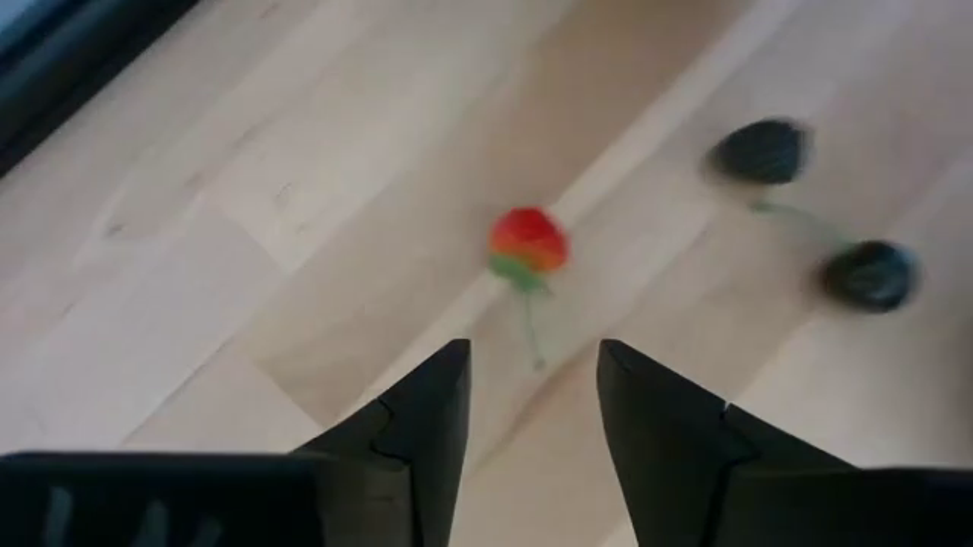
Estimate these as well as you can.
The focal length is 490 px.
What left-right shift would put the TCP in line with the dark cherry at 870,275 in inches? Format: JSON Count left as positive.
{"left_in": -4.5}
How far is it, along the gripper's heading, from the fingertips to the dark cherry at 870,275 in inches? Format: JSON
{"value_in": 2.1}
